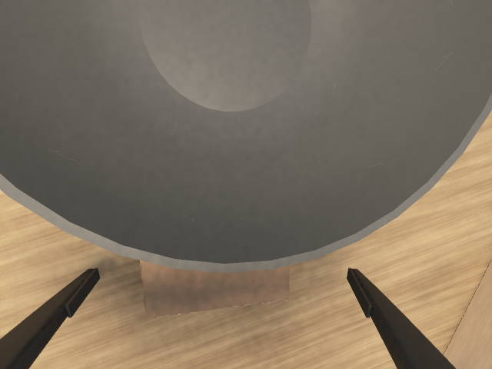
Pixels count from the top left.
My fingers vs the block at (209, 289): how far apart, left to right in millimetres? A rough figure will do. Use a full sentence. The lateral move that lines the hand up with the block at (209, 289) is 7 millimetres left.
teleop check: sideways distance from claw to the spot at (333, 287) in millimetres? A rough figure will do. Use a full sentence. The side offset from the fingertips to the spot at (333, 287) works out to 60 millimetres right.
How far apart are the fingertips and the spot at (277, 170) in millimetres? A rough figure will do. Use a full sentence. The distance from the fingertips to the spot at (277, 170) is 50 millimetres.
The spot at (218, 184): how far in front of the fingers, along the direction the hand points in millimetres? A rough figure will do. Use a full sentence. Along where the gripper points, the separation between its tips and the spot at (218, 184) is 6 millimetres.
I want to point straight at the block at (209, 289). In my camera view, up or down? Use a full sentence. Aiming the end effector at the block at (209, 289) requires, in the camera image, a move down.
Within 20 millimetres, is the end effector aimed at the spot at (218, 184)? No
In the gripper's own coordinates, how far up or down is the spot at (333, 287) from its approach axis in millimetres? A rough figure will do. Use a full sentence. The up/down offset of the spot at (333, 287) from the tool axis, in the gripper frame, is 33 millimetres down.
In gripper-forward terms, how far away is the spot at (333, 287) from the tips in millimetres? A rough figure will do. Use a full sentence. Moving straight along its axis, the tool tip reaches the level of the spot at (333, 287) after 29 millimetres.
